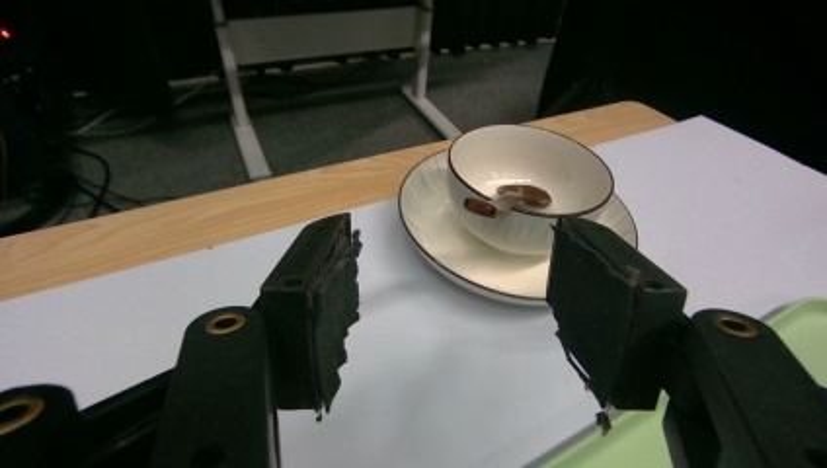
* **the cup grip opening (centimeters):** 10.9
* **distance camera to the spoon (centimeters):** 26.1
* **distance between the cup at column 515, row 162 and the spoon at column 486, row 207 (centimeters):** 9.4
